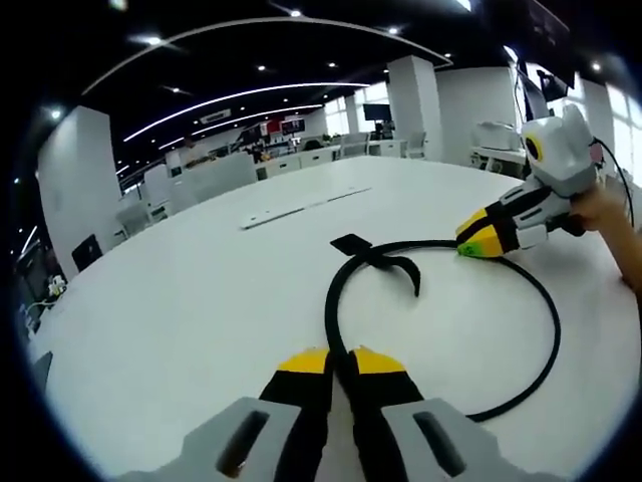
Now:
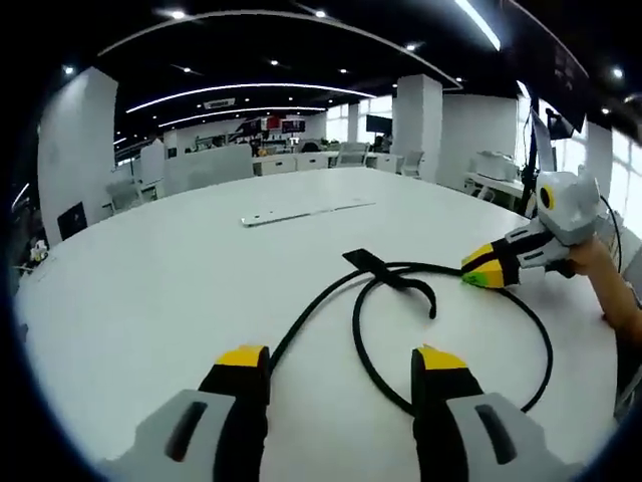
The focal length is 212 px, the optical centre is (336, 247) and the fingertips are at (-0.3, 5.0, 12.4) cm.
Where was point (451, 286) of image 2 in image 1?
[446, 260]
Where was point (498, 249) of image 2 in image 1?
[491, 213]
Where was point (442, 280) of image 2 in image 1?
[436, 255]
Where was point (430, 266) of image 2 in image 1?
[425, 242]
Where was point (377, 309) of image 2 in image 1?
[359, 292]
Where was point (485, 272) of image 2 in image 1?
[479, 240]
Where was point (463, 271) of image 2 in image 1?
[458, 242]
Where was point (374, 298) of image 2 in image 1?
[356, 281]
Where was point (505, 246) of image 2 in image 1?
[499, 209]
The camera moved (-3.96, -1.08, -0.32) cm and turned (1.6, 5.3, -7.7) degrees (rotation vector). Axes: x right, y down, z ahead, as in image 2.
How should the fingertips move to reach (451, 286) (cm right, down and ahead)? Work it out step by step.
Same point in image 1: (446, 260)
Lens distortion: too large to triangulate
Depth ≈ 20.9 cm
Right of the camera ≈ 12.8 cm
Down from the camera ≈ 4.4 cm
Offset = (right, down, depth) − fingertips = (12.8, 4.4, 20.9) − (-0.3, 5.0, 12.4) = (13.1, -0.6, 8.5) cm
Is that point where the fingertips would close? no
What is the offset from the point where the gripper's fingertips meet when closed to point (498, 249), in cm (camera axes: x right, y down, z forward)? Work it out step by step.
Same point in image 1: (491, 213)
Lens distortion: too large to triangulate
Depth ≈ 20.0 cm
Right of the camera ≈ 19.3 cm
Down from the camera ≈ 0.3 cm
Offset = (right, down, depth) − fingertips = (19.3, 0.3, 20.0) − (-0.3, 5.0, 12.4) = (19.6, -4.7, 7.6) cm
Is that point where the fingertips would close? no
